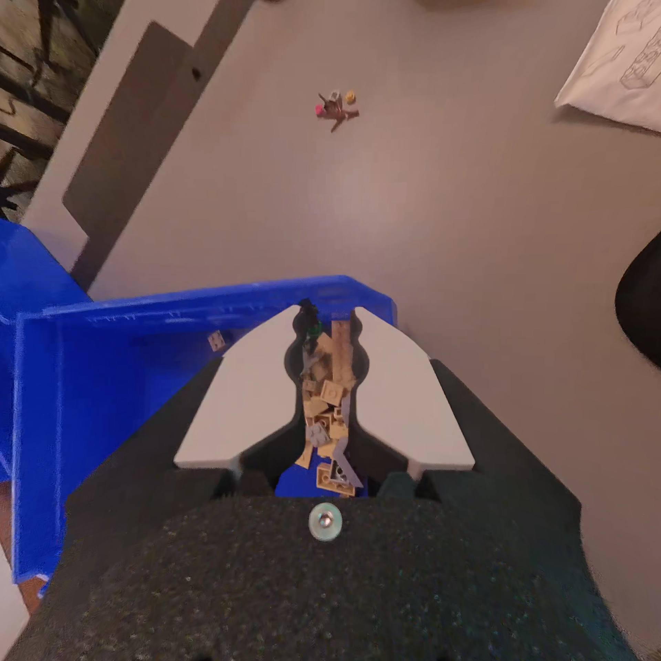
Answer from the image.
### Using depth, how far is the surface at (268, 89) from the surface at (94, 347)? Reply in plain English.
The 3D distance between the surface at (268, 89) and the surface at (94, 347) comes to 12.0 in.

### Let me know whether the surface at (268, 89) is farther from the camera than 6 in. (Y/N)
Y

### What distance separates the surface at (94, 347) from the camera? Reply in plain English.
The scene depth at the surface at (94, 347) is 10.7 in.

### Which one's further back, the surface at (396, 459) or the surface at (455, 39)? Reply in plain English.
Given the surface at (396, 459) and the surface at (455, 39), the farther one from the lens is the surface at (455, 39).

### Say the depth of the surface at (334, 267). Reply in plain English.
From the lens, the surface at (334, 267) is about 9.5 in away.

